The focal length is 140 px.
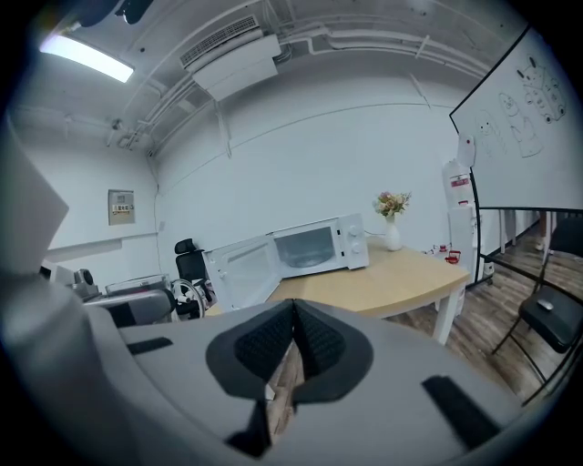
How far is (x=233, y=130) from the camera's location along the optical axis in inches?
60.05

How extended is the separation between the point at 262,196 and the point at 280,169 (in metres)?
0.35

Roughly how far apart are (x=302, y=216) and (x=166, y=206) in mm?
2452

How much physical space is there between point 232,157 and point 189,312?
2.02m

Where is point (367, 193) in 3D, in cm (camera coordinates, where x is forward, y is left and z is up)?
(125.3, -74.2, 39.5)

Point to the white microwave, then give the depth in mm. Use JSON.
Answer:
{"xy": [310, 246], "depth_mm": 772}

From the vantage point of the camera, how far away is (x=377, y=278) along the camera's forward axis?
0.48m

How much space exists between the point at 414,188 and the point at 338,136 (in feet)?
3.24

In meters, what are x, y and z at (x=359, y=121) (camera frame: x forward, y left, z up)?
(1.181, -0.724, 1.227)

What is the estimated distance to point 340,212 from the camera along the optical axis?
133.5 centimetres

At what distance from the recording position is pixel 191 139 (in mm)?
1696

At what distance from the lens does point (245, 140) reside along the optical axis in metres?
1.50

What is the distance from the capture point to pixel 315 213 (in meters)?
1.39

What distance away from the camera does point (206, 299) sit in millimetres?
1443

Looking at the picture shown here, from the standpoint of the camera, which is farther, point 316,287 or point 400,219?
point 400,219

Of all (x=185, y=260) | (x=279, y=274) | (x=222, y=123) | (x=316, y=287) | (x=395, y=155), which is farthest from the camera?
(x=185, y=260)

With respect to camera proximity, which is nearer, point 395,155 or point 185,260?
point 395,155

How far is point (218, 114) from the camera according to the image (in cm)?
146.5
